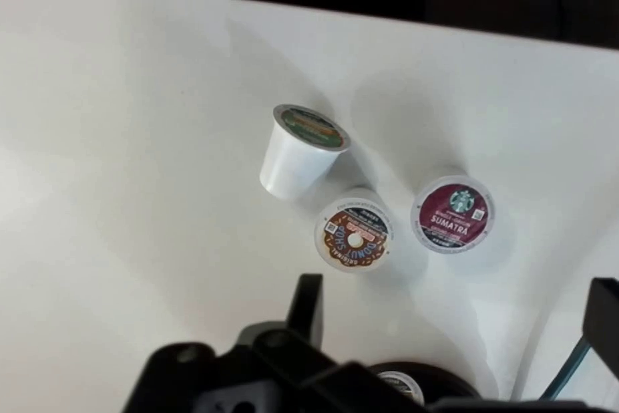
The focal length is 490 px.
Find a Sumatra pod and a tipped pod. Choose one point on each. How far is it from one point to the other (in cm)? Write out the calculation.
Sumatra pod: pixel (453, 214), depth ≈ 29.4 cm
Tipped pod: pixel (300, 156), depth ≈ 28.1 cm
Gap across the image ≈ 9.6 cm
Depth gap = 29.4 - 28.1 = 1.3 cm
Distance = √(gap across the image² + depth gap²) = √(9.6² + 1.3²) = 9.7 cm
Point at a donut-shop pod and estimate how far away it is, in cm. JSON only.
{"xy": [354, 236], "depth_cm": 30.0}
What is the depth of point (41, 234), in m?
0.361
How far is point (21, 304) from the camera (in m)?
0.388
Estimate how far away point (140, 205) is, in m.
0.347
